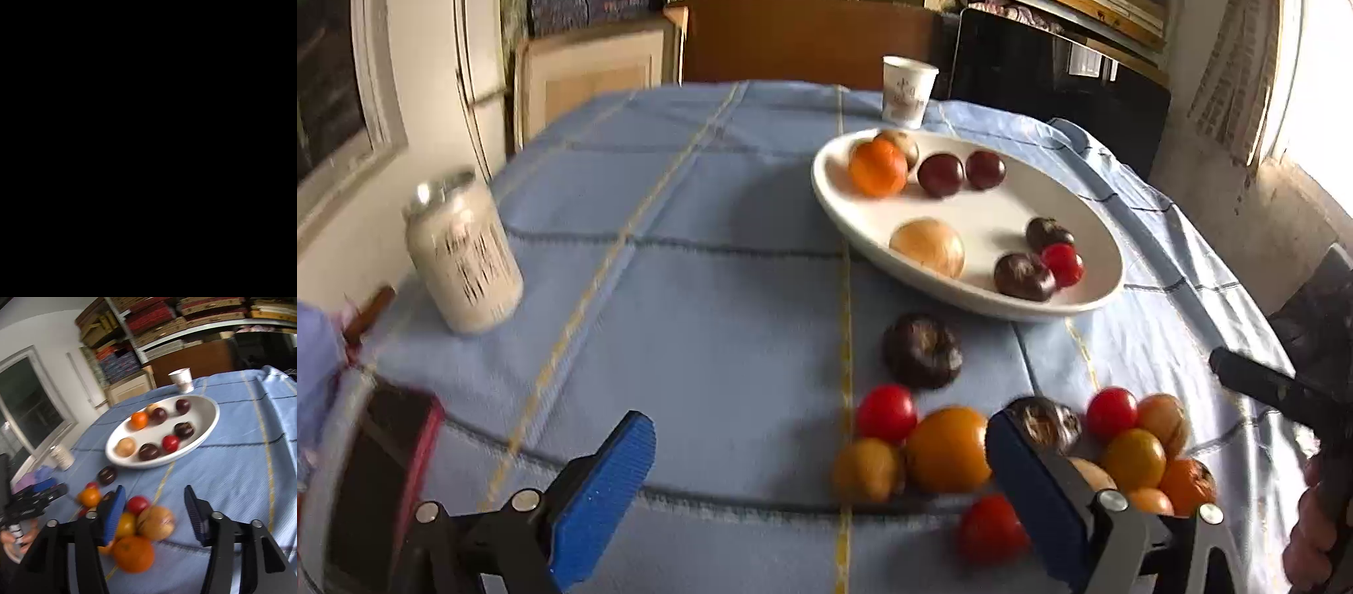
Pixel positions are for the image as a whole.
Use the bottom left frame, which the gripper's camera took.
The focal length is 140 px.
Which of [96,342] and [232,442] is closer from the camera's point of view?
[232,442]

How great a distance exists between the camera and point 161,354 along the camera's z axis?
119.3cm

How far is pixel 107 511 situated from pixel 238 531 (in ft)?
0.271

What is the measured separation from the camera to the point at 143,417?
1.161ft

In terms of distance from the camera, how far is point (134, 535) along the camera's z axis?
0.140 metres

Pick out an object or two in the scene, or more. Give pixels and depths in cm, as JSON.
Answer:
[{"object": "orange", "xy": [135, 554], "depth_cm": 10.8}, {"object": "tan fruit", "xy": [157, 523], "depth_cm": 13.1}]

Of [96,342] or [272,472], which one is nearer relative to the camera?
[272,472]

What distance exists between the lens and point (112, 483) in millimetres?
263

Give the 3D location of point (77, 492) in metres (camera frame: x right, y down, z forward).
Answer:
(-0.172, 0.111, 0.295)

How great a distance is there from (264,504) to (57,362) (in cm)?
184.6

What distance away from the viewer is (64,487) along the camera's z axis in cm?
19.5

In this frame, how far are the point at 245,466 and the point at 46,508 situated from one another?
486mm

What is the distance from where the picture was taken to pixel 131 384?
56.10 inches

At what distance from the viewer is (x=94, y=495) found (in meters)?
0.222

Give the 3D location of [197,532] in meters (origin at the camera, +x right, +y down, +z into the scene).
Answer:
(0.029, 0.052, 0.070)

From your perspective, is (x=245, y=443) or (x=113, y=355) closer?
(x=245, y=443)

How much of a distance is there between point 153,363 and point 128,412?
0.973 metres

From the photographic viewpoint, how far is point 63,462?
412mm
